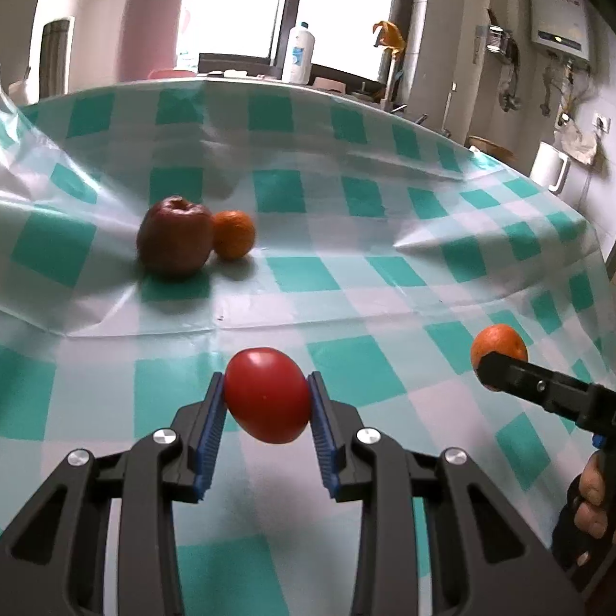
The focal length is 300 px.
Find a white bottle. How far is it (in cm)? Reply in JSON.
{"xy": [297, 66], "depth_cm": 72.7}
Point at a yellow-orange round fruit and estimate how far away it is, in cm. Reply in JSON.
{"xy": [234, 226], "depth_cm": 25.0}
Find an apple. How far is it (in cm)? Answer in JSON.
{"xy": [175, 236], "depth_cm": 21.1}
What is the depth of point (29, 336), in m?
0.145
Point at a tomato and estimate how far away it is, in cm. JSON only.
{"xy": [265, 388], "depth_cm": 10.3}
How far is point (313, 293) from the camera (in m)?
0.246
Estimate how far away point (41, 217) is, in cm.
15.1
